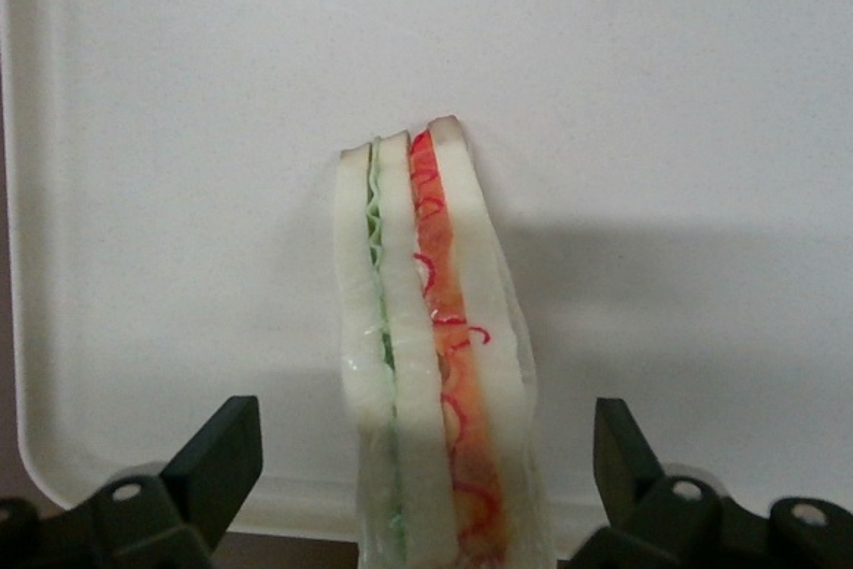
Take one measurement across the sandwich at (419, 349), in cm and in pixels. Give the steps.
Actual span ≈ 5.2 cm
Edge pixels: (342, 357), (528, 339)
Span in the image = √((528 − 342)² + (357 − 339)²) = 187 px
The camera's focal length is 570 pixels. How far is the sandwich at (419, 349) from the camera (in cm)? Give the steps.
Depth = focal length × actual span / span in the image = 570 × 5.2 / 187 = 15.9 cm
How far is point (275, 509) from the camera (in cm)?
23.9
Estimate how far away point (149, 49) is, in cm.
20.6
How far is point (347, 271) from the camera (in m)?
0.174
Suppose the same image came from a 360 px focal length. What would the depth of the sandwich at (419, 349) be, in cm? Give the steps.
Depth = focal length × actual span / span in the image = 360 × 5.2 / 187 = 10.0 cm
